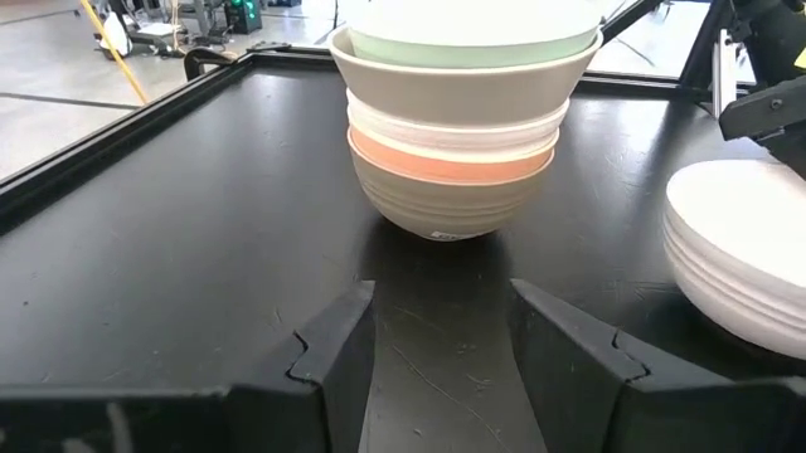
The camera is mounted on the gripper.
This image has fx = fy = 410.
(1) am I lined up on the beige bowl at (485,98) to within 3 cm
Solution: No
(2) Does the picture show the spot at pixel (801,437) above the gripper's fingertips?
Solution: No
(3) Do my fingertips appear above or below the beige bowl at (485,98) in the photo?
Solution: Below
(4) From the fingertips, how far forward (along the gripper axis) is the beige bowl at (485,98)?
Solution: 12.6 cm
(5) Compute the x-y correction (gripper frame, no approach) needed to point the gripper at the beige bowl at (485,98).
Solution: Right: 3.1 cm and up: 4.8 cm
